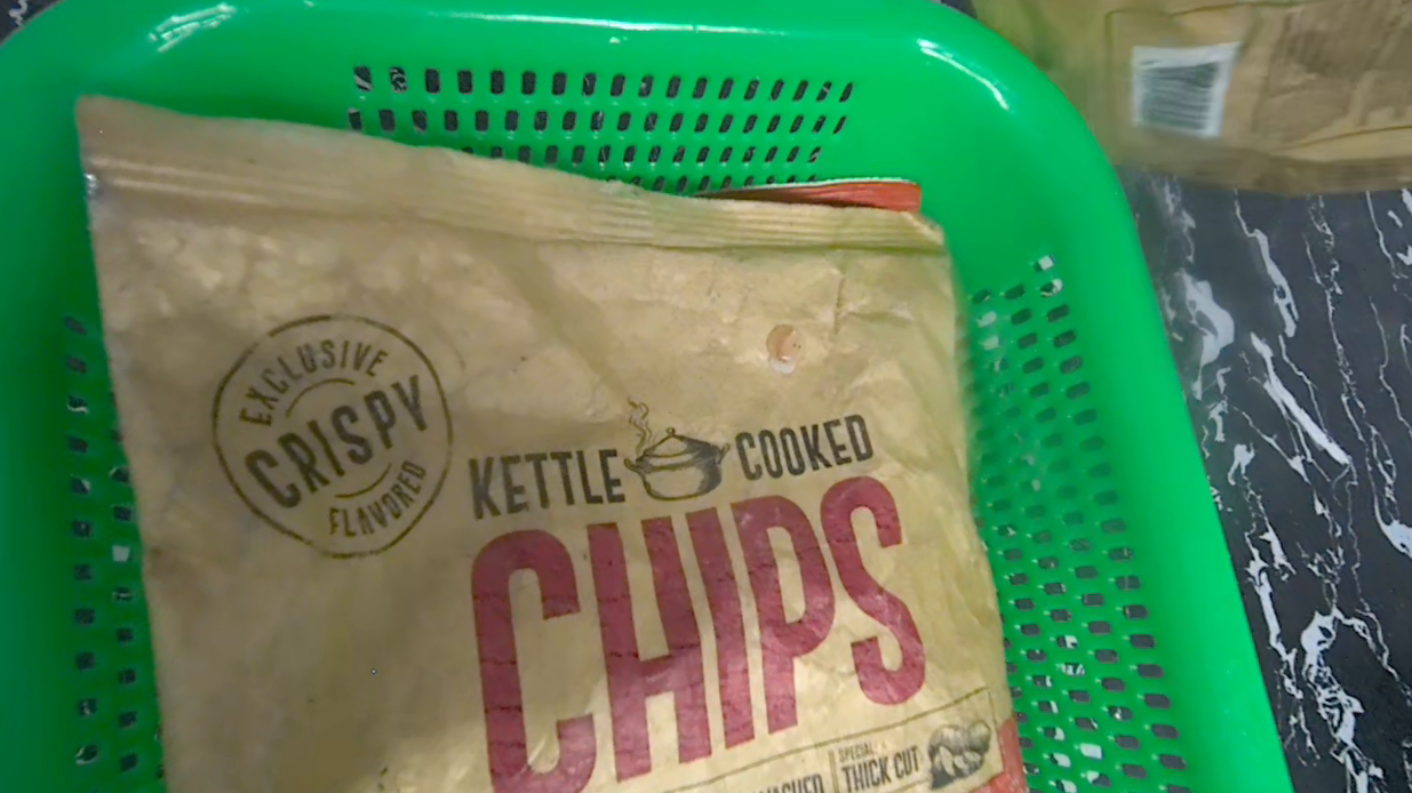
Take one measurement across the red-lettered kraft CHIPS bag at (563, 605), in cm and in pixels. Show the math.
Real span ≈ 18.6 cm
Endpoints: (156, 658), (981, 552)
Apparent span = sqrt((981 - 156)^2 + (658 - 552)^2) = 832 px
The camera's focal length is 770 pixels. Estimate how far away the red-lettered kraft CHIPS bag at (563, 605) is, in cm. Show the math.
Depth = focal length * real span / apparent span = 770 * 18.6 / 832 = 17.2 cm
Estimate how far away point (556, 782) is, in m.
0.159
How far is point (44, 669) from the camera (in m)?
0.125
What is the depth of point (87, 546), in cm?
13.8
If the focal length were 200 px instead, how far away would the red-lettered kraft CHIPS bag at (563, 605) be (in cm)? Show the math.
Depth = focal length * real span / apparent span = 200 * 18.6 / 832 = 4.5 cm
